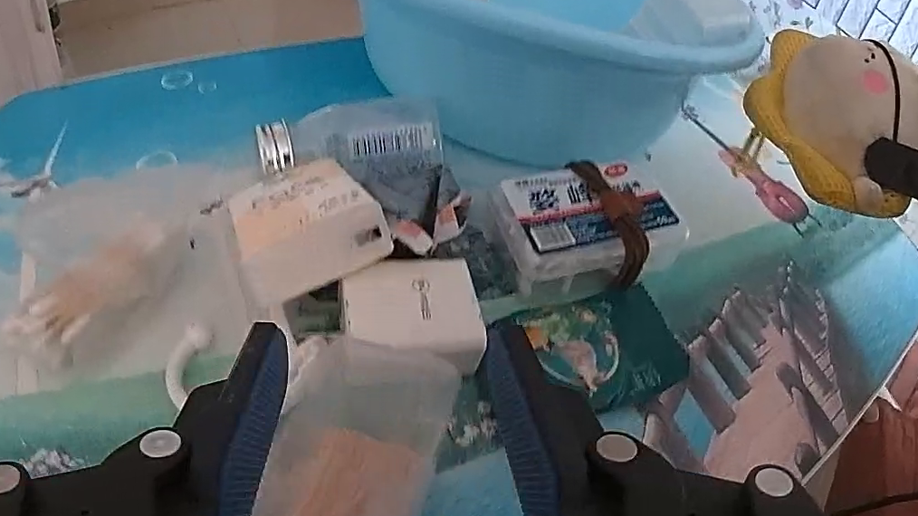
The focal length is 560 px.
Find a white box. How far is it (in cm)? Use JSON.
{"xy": [404, 305], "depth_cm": 17.8}
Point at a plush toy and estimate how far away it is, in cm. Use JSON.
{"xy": [831, 96], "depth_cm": 17.5}
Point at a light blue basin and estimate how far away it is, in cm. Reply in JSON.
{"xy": [534, 71], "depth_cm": 21.8}
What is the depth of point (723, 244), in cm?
25.3
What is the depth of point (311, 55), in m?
0.348
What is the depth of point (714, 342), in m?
0.205
